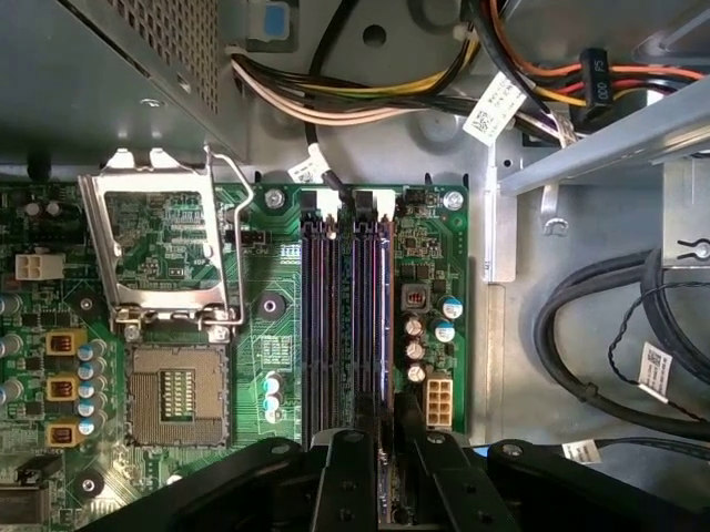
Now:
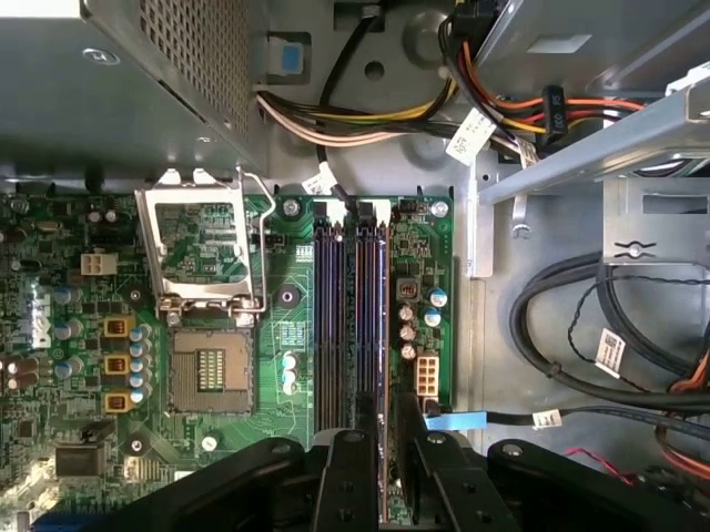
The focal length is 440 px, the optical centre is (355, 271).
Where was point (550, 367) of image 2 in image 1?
[584, 389]
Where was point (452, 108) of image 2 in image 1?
[466, 80]
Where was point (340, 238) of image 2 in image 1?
[333, 236]
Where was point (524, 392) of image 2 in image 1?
[549, 417]
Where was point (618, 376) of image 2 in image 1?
[666, 400]
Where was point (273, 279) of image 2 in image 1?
[253, 285]
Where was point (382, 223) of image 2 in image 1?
[384, 217]
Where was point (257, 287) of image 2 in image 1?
[234, 295]
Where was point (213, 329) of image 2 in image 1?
[180, 345]
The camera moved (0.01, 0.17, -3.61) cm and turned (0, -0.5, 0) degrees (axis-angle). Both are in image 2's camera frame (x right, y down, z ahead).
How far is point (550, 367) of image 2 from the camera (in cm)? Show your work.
Same point in image 1: (584, 389)
Lens distortion: small
Without the rotation = (584, 389) rotated by (0, 0.5, 0) degrees = (589, 390)
Shift in x = 589 - 550 = 39 px
Pixels from centre = 589 - 355 = 234 px
Depth = (focal length · move right - pixels from centre · move ahead) / shift = (440 · 0.01 - 234 · (-3.61)) / 39 = (4.4 - (-844.74)) / 39 = 849.14 / 39 = 21.8 cm
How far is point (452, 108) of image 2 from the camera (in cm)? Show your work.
Same point in image 1: (466, 80)
Lens distortion: small
Without the rotation = (466, 80) rotated by (0, 0.5, 0) degrees = (470, 80)
Shift in y = 80 - 108 = -28 px
Pixels from centre = 80 - 271 = -191 px
Depth = (focal length · move down - pixels from centre · move ahead) / shift = (440 · 0.17 - (-191) · (-3.61)) / (-28) = (74.8 - 689.51) / (-28) = -614.71 / (-28) = 22.0 cm
